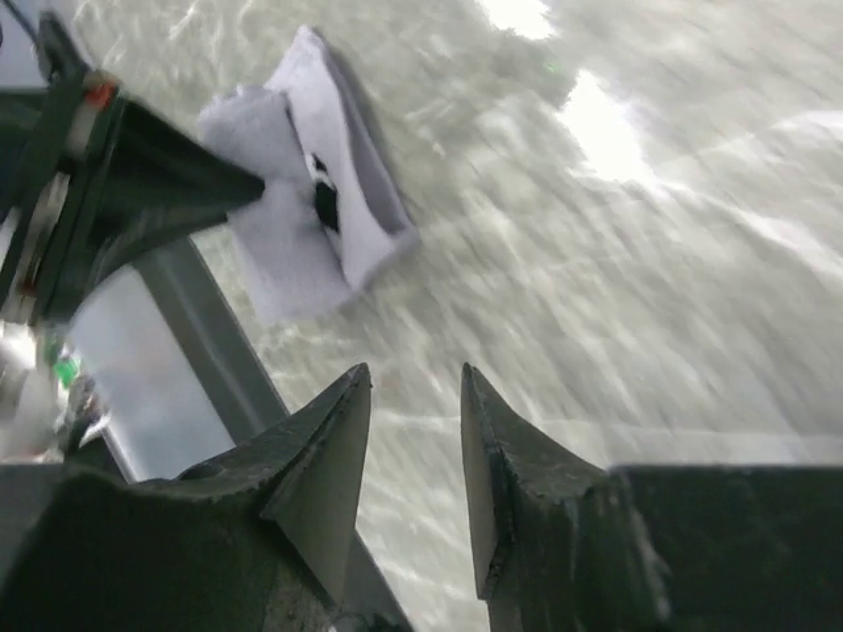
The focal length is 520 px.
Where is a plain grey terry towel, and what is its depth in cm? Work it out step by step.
Location: (303, 269)
Edge pixels: (250, 87), (350, 301)
Apparent size = √((350 - 250)² + (301 - 87)²) = 236 px
Real size ≈ 12.6 cm
Depth = focal length · real size / apparent size = 520 · 12.6 / 236 = 27.8 cm
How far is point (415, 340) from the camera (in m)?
0.29
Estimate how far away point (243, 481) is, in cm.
6.9
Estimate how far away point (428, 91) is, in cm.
23.1
